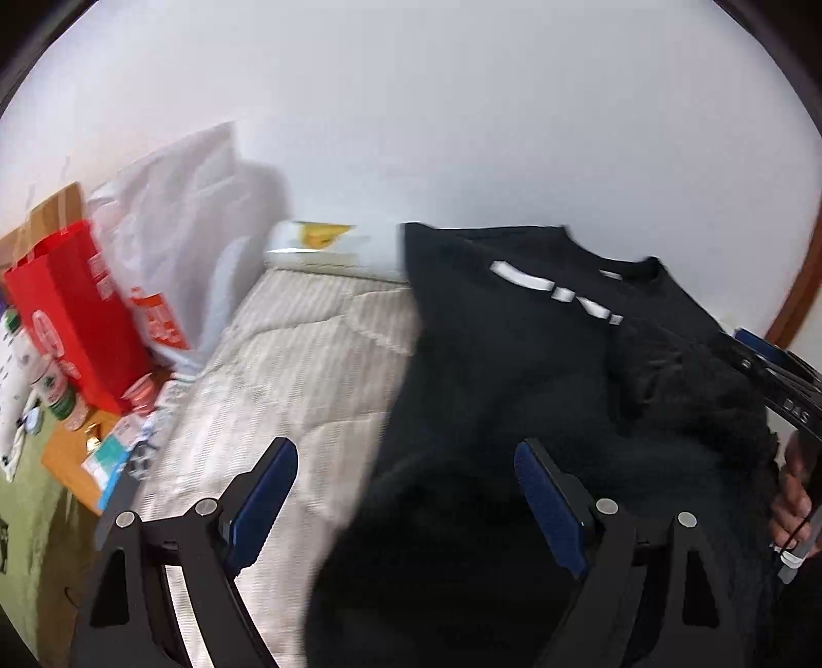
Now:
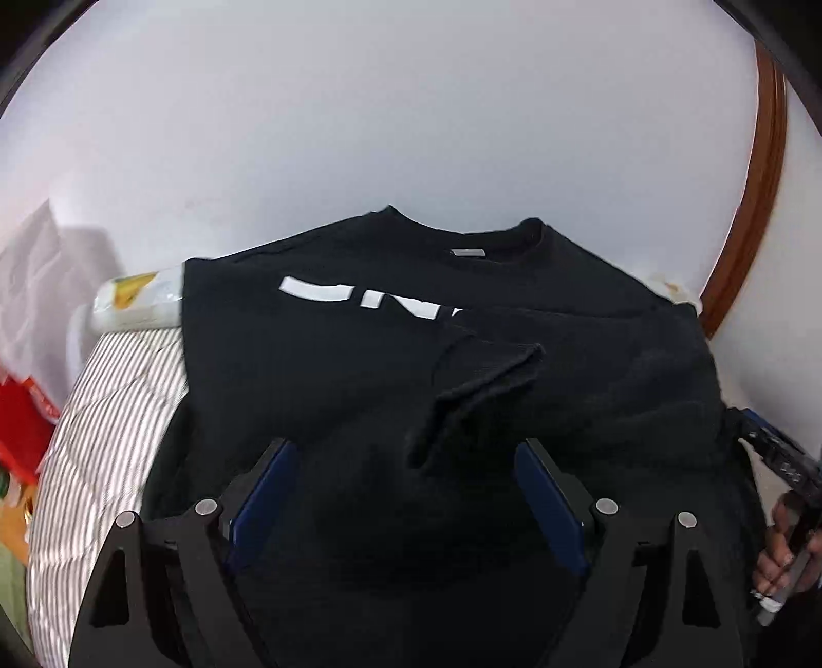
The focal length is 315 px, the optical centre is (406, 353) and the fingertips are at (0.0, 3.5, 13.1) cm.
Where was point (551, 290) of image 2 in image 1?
[666, 316]
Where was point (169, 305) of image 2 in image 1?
[374, 257]
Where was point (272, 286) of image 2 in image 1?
[484, 265]
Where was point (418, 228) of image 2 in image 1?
[578, 248]
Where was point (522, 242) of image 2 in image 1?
[645, 274]
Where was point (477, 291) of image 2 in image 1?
[622, 305]
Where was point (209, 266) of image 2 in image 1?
[435, 234]
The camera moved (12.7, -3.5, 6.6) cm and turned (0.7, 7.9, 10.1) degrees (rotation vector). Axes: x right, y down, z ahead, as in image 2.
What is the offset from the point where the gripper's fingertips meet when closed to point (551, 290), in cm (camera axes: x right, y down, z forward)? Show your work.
Match in image 1: (666, 316)
Lens distortion: too large to triangulate
Depth ≈ 26.4 cm
Right of the camera ≈ 13.3 cm
Down from the camera ≈ -5.8 cm
Offset = (right, down, depth) − fingertips = (13.3, -5.8, 26.4) − (0.0, 3.5, 13.1) = (13.3, -9.3, 13.3) cm
Between the fingers? no
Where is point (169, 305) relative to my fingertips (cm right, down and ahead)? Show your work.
Match in image 1: (374, 257)
Lens distortion: too large to triangulate
Depth ≈ 22.7 cm
Right of the camera ≈ -21.8 cm
Down from the camera ≈ -4.4 cm
Offset = (right, down, depth) − fingertips = (-21.8, -4.4, 22.7) − (0.0, 3.5, 13.1) = (-21.8, -7.9, 9.6) cm
Between the fingers? no
